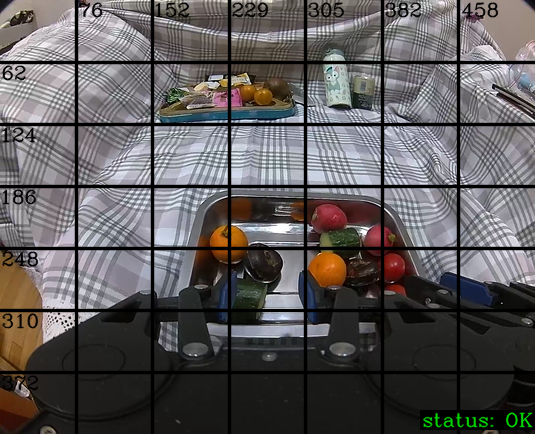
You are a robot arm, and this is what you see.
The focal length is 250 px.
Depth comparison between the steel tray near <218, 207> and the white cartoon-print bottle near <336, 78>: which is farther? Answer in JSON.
{"answer": "white cartoon-print bottle"}
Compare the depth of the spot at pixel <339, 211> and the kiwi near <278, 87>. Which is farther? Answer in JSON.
{"answer": "kiwi near <278, 87>"}
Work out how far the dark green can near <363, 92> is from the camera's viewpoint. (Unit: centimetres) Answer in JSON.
{"answer_cm": 56.1}
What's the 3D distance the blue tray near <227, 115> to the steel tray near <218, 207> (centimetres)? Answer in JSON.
{"answer_cm": 27.6}
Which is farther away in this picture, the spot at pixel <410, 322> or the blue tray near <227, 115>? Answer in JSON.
{"answer": "blue tray near <227, 115>"}
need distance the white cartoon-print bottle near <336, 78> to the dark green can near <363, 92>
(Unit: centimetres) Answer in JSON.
{"answer_cm": 8.0}
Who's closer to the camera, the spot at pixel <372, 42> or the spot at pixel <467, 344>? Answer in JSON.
{"answer": "spot at pixel <467, 344>"}
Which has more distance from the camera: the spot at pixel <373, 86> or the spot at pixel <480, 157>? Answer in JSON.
{"answer": "spot at pixel <373, 86>"}
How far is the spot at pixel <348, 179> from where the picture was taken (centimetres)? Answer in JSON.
{"answer_cm": 36.5}
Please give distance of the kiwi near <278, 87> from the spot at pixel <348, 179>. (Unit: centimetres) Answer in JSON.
{"answer_cm": 29.4}
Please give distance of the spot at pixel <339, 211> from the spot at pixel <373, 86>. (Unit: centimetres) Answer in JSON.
{"answer_cm": 47.1}
